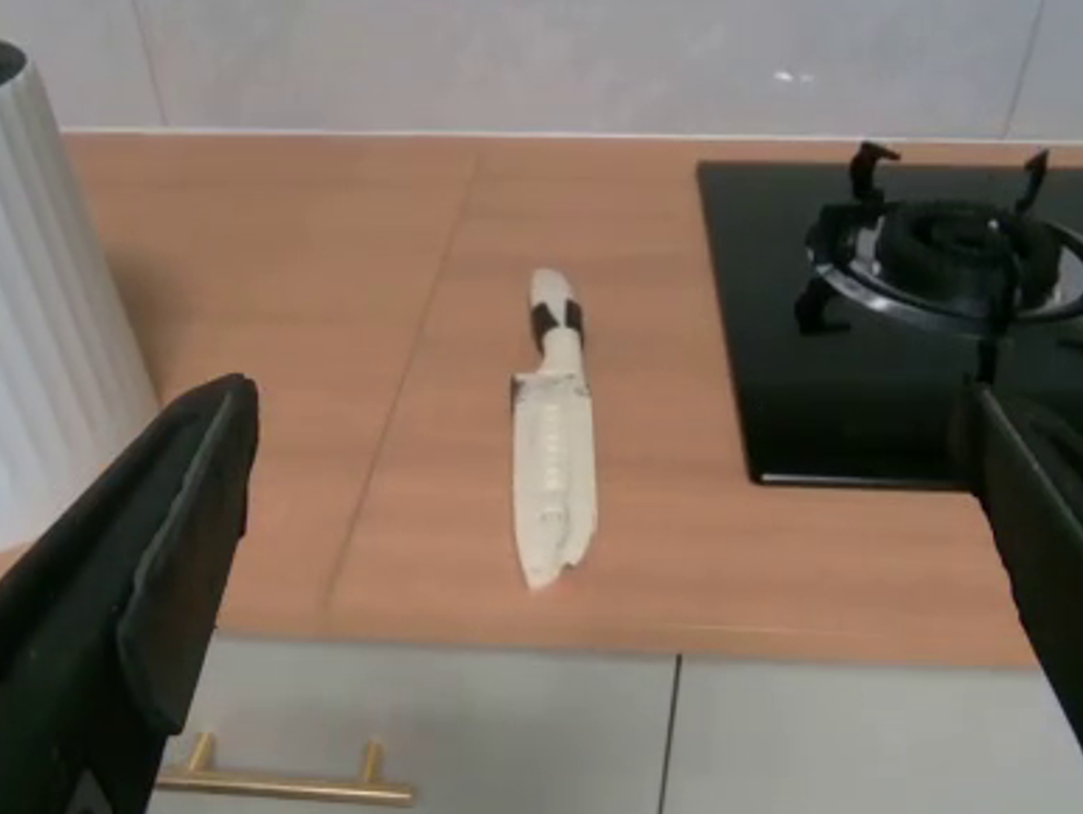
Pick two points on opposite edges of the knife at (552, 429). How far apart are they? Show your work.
Actual span ≈ 4.3 cm
Edge pixels: (512, 429), (593, 429)
Span in the image = 593 − 512 = 81 px
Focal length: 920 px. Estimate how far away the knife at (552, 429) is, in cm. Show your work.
Distance from the camera = focal length × actual span / span in the image = 920 × 4.3 / 81 = 48.8 cm
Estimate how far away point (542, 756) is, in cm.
52.5
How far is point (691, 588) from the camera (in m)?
0.421
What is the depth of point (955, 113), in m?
0.847
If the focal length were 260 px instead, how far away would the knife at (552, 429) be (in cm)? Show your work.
Distance from the camera = focal length × actual span / span in the image = 260 × 4.3 / 81 = 13.8 cm
